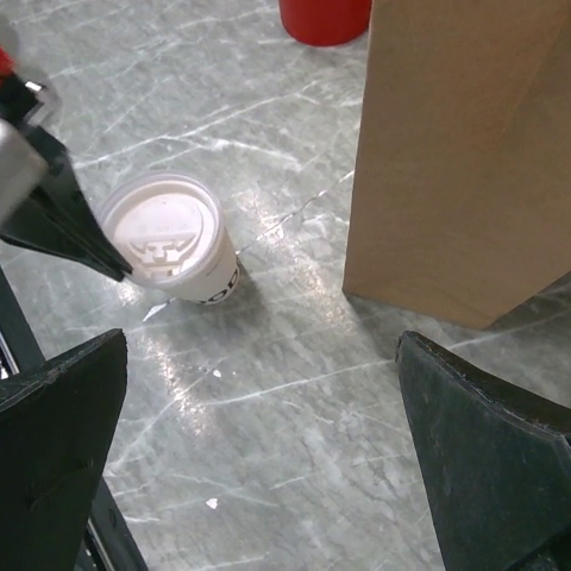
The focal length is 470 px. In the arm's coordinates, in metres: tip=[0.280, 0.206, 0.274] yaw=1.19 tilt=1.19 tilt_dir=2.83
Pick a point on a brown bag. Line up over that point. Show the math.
Brown bag: pixel (503, 154)
Spot straight below the gripper: (326, 399)
Gap right in the picture ≈ 0.086 m
Gap up in the picture ≈ 0.069 m
Picture right, in the arm's axes = (cos(yaw), sin(yaw)) = (cos(1.19), sin(1.19)) = (0.372, 0.928)
Picture up, in the arm's axes = (-sin(yaw), cos(yaw)) = (-0.928, 0.372)
Move = gap right × picture right + gap up × picture up = 0.086 × (0.372, 0.928) + 0.069 × (-0.928, 0.372) = (-0.032, 0.105) m
New position = tip + move = (0.280, 0.206) + (-0.032, 0.105) = (0.248, 0.311) m
Length of the move = √((-0.032)² + 0.105²) = 0.110 m
Already lined up (within 0.02 m)? 0.110 ≥ 0.02, so no
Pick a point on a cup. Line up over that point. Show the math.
Cup: pixel (163, 219)
Spot straight below the gripper: (326, 399)
Gap right in the picture ≈ -0.109 m
Gap up in the picture ≈ 0.122 m
Picture right, in the arm's axes = (cos(yaw), sin(yaw)) = (cos(1.19), sin(1.19)) = (0.372, 0.928)
Picture up, in the arm's axes = (-sin(yaw), cos(yaw)) = (-0.928, 0.372)
Move = gap right × picture right + gap up × picture up = -0.109 × (0.372, 0.928) + 0.122 × (-0.928, 0.372) = (-0.154, -0.056) m
New position = tip + move = (0.280, 0.206) + (-0.154, -0.056) = (0.126, 0.150) m
Length of the move = √((-0.154)² + (-0.056)²) = 0.164 m
Already lined up (within 0.02 m)? 0.164 ≥ 0.02, so no
